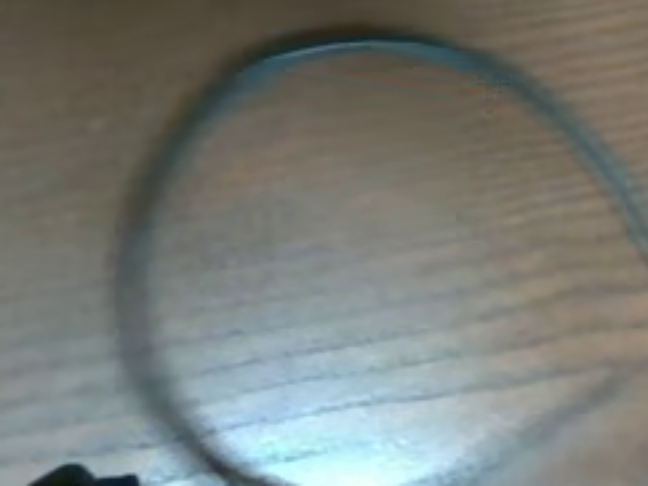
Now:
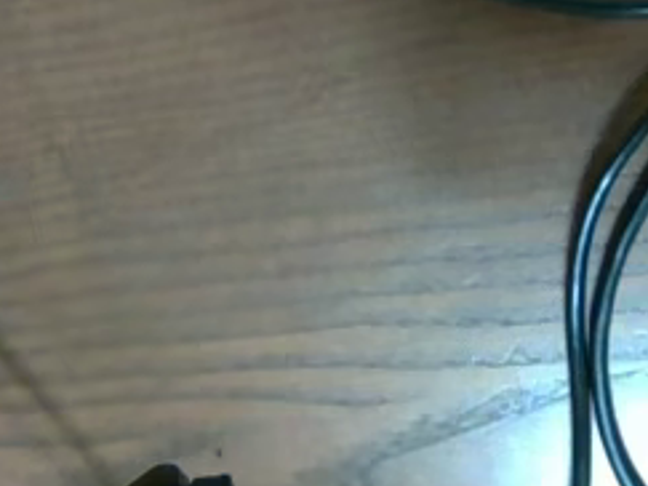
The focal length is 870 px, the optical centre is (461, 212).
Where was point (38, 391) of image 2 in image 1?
out of view
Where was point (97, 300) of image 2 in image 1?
out of view
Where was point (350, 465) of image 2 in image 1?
out of view
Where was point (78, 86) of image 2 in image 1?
out of view
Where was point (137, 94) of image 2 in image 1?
out of view
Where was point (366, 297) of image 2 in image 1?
out of view
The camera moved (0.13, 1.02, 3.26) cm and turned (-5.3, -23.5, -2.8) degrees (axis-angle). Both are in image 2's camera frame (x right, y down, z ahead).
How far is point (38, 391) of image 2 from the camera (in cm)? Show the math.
In image 1: out of view, so can't triangulate
Depth ≈ 22.8 cm
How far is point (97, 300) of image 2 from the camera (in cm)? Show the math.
In image 1: out of view, so can't triangulate
Depth ≈ 22.3 cm
